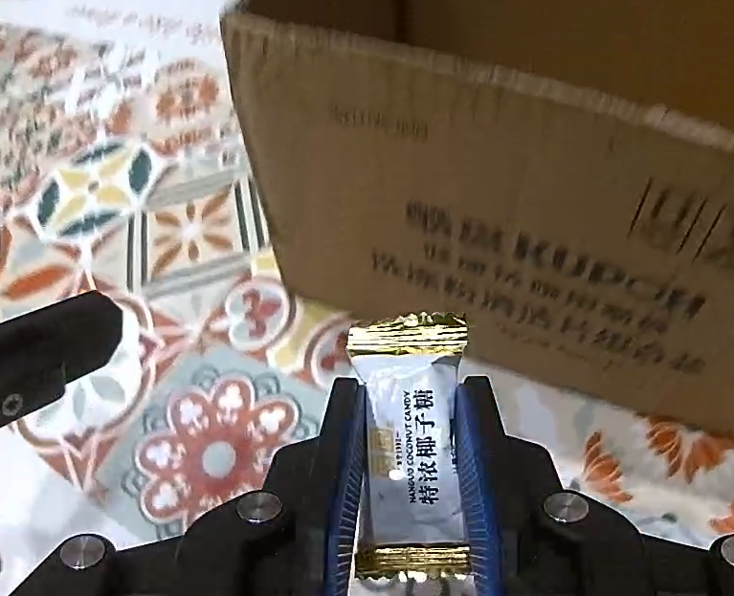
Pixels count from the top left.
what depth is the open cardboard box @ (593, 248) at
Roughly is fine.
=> 17 cm.
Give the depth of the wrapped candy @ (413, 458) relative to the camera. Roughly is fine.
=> 11 cm.
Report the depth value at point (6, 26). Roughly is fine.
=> 53 cm.
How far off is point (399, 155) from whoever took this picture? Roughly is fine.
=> 18 cm.
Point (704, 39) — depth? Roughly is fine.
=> 22 cm.
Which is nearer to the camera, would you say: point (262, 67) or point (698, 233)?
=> Point (698, 233).
